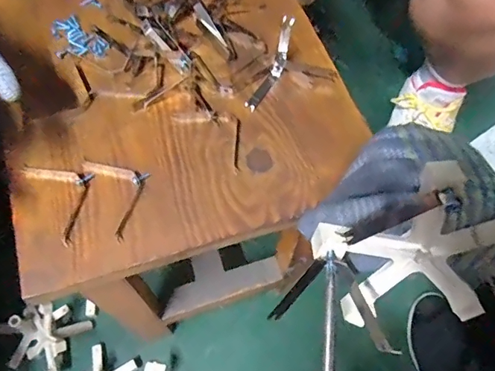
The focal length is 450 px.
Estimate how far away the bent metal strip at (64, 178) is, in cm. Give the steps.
Endpoints: (66, 170), (66, 246)
Real span ≈ 5.9 cm
Span in the image = 246 − 170 = 76 px
Distance = focal length × real span ÷ span in the image = 450 × 5.9 ÷ 76 = 34.9 cm
